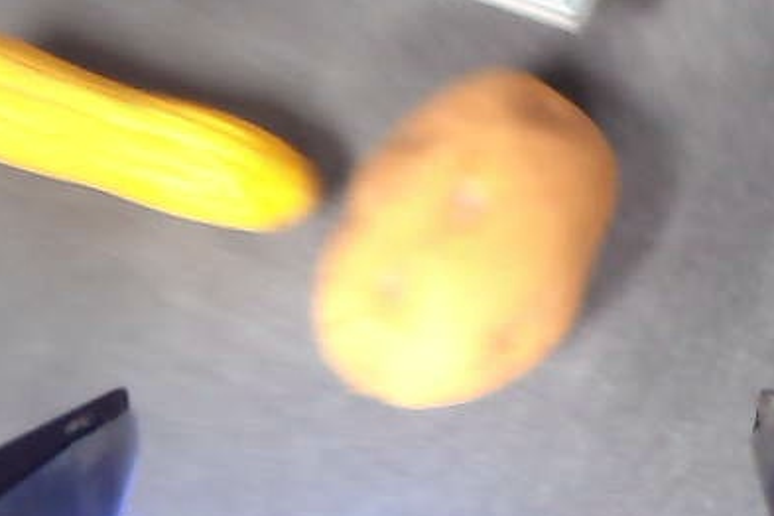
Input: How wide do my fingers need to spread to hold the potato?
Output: Width-wise, the potato comes in at 2.6 in.
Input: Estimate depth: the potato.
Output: The potato is at a depth of 8.1 in.
